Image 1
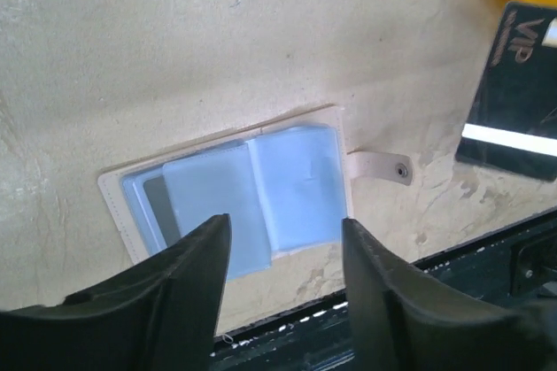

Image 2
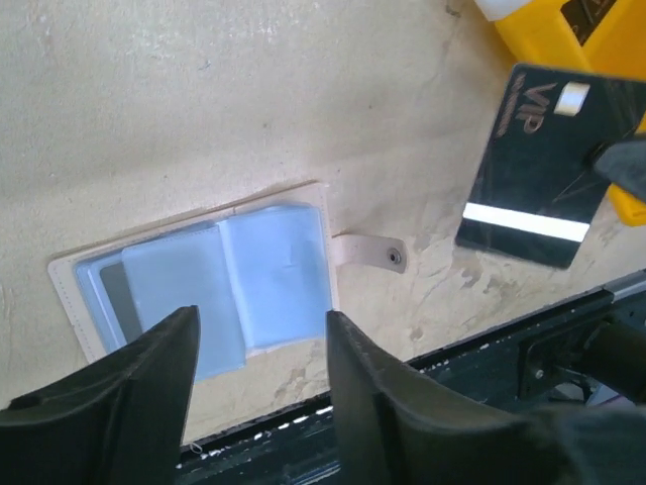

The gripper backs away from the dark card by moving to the left.
